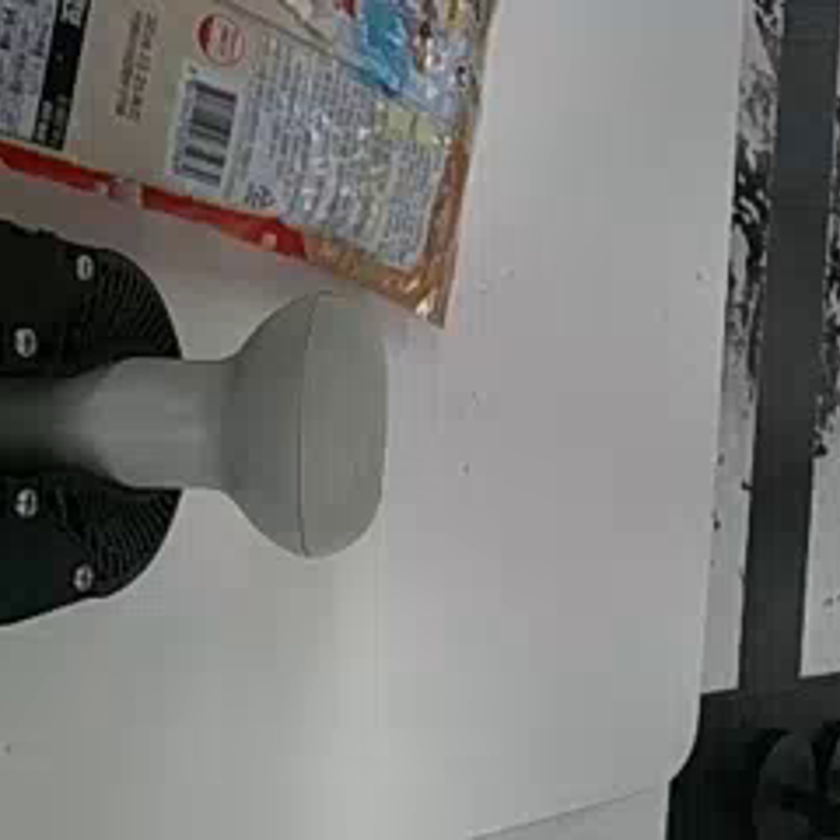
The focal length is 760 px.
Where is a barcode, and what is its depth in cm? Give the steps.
Pixel: (204, 145)
Endpoints: (199, 182), (213, 88)
Span in pixels = √((213 - 199)² + (182 - 88)²) = 95 px
Physical span ≈ 3.1 cm
Distance from the camera = focal length · physical span / span in pixels = 760 · 3.1 / 95 = 24.8 cm
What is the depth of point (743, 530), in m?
1.92
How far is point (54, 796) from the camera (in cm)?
26.3
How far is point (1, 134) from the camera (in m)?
0.22
